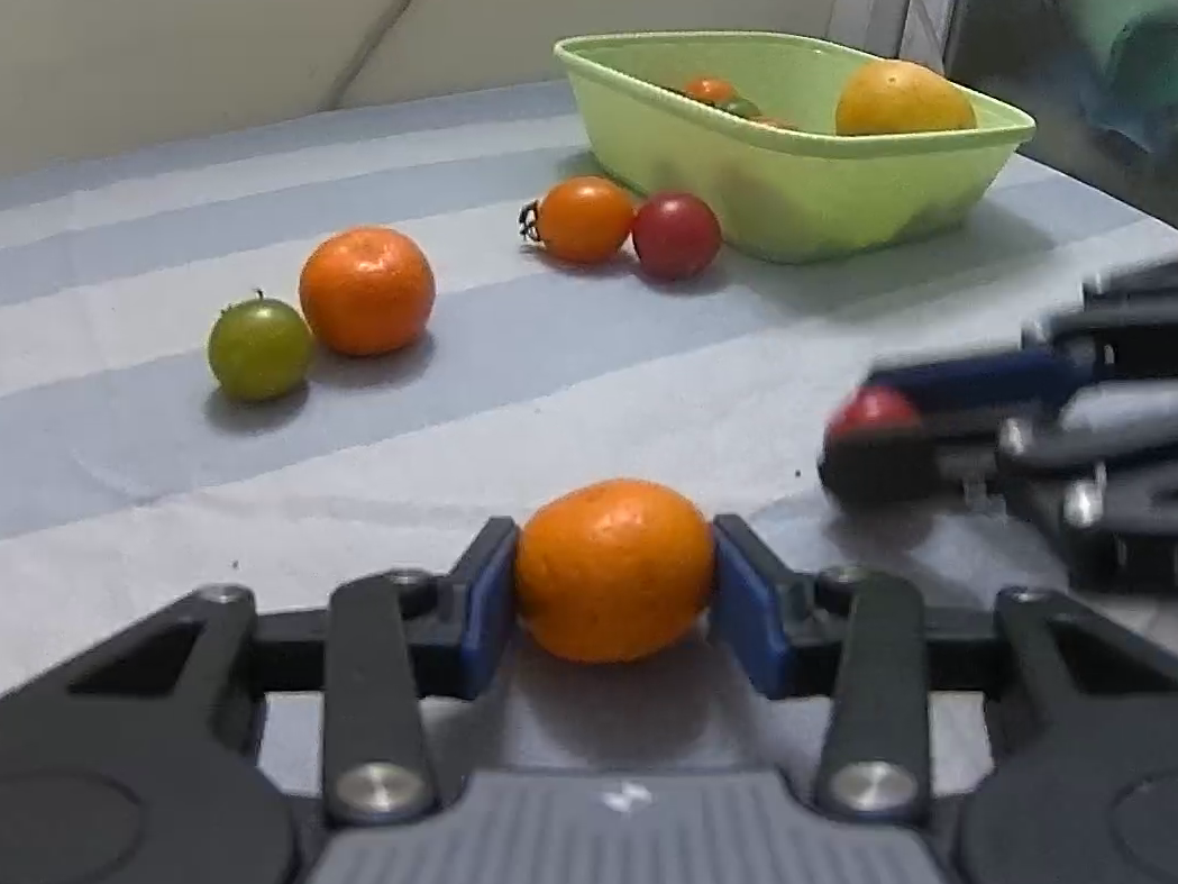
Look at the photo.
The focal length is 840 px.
Q: The small orange fruit at (614,562) doesn't move, so does the light green basket at (788,197) have to travel farther from the camera or closer to the camera to get to it?
A: closer
Q: Quick check: is the red tomato at (676,237) less than 15 mm wide? Reply YES or NO.
A: NO
Q: To be at the green tomato at (258,348), must the small orange fruit at (614,562) go farther from the camera or closer to it?
A: farther
Q: left or right: which way should the green tomato at (258,348) move to be centred horizontally in the shot?
A: right
Q: Horizontal centring check: should the light green basket at (788,197) move left or right, with the camera held still?
A: left
